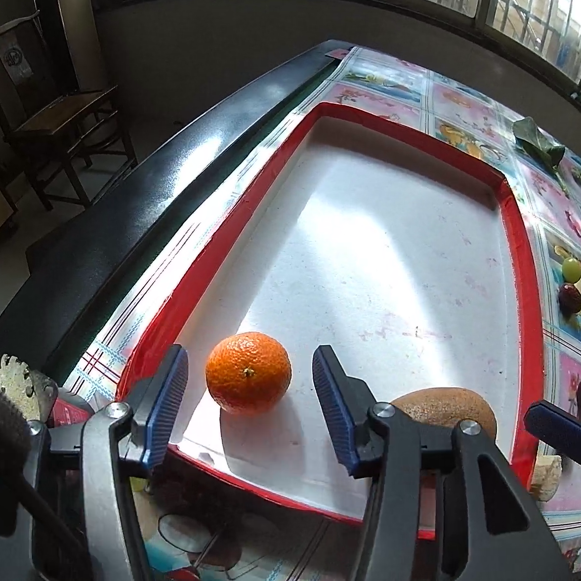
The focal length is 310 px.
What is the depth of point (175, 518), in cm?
10.3
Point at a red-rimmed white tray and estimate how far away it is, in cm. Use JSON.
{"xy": [372, 240], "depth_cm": 19.1}
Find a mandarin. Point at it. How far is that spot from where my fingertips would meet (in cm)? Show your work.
Where the fingertips would meet: at (249, 352), depth: about 13.1 cm
Mandarin: at (249, 370), depth: about 11.2 cm
Forward = object depth - fingertip depth = 11.2 - 13.1 = -1.9 cm
Right of the fingertips: about 0.0 cm
Down from the fingertips: about 0.2 cm
Straight-line distance = sqrt(forward^2 + right^2 + down^2) = sqrt((-1.9)^2 + 0.0^2 + 0.2^2) = 1.9 cm
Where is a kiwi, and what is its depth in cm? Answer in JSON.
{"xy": [435, 405], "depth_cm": 9.6}
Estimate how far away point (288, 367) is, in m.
0.121
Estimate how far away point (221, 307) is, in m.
0.163
